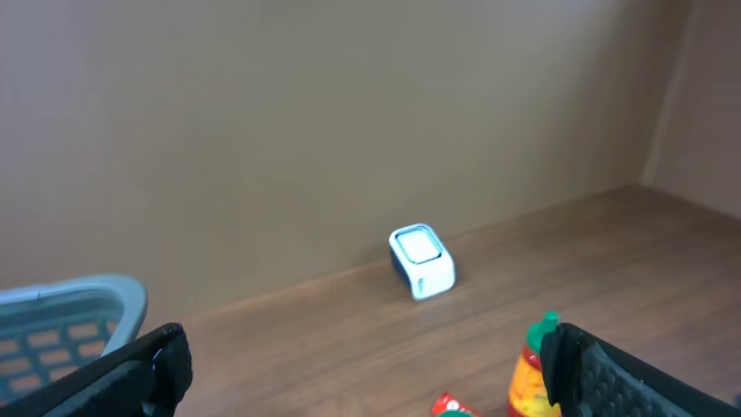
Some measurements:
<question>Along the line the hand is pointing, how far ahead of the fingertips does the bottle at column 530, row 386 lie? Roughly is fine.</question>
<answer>0.22 metres ahead.</answer>
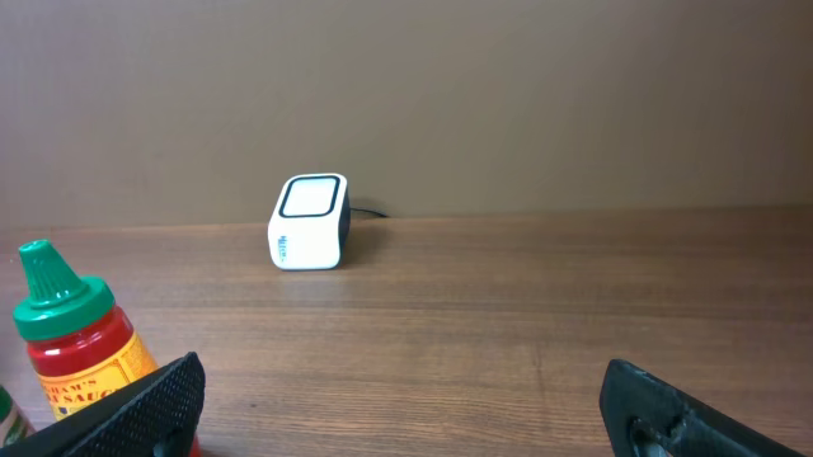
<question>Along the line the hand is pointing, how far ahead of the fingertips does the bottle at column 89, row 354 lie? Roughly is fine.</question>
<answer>0.09 metres ahead.</answer>
